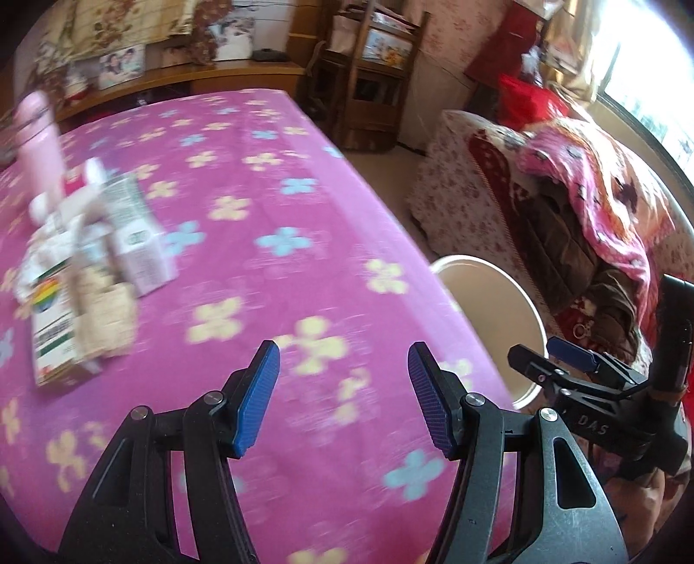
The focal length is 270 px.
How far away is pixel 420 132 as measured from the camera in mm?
1378

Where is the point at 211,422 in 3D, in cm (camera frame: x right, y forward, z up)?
(-3.9, 6.3, -4.1)

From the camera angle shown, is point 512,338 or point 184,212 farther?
point 512,338

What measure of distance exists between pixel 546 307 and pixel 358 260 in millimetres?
574

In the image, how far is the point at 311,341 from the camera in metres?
0.18

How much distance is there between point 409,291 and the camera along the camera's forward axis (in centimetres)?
23.4

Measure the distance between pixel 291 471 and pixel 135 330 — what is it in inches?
5.74

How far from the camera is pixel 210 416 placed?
0.215ft

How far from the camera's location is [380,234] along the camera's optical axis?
27.1cm

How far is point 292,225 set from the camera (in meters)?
0.25

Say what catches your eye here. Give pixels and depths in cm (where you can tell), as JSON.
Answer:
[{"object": "bin", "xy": [532, 312], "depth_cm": 39.3}, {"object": "pink blanket", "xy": [599, 181]}, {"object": "pink bottle", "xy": [37, 143]}, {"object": "low cabinet", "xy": [207, 74], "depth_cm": 82.0}, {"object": "pink flowered tablecloth", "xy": [270, 208], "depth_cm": 25.5}]

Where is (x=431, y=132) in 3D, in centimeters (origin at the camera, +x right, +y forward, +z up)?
(52.7, 135.7, 90.1)

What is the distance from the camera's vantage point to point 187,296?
178mm

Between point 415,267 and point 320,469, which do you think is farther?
point 415,267

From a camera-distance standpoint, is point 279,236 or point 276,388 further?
point 279,236

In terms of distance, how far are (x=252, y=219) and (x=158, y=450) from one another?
0.722ft

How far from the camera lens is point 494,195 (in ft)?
2.02

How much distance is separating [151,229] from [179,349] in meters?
0.09
